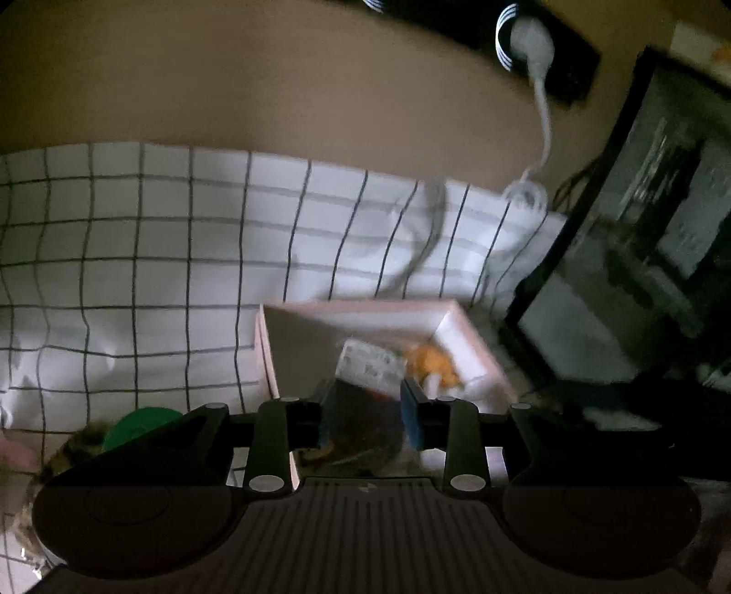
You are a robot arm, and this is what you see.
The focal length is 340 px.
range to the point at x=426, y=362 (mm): 329
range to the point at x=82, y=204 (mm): 204
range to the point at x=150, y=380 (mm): 236
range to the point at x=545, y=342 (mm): 373
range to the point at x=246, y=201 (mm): 264
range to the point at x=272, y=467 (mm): 66
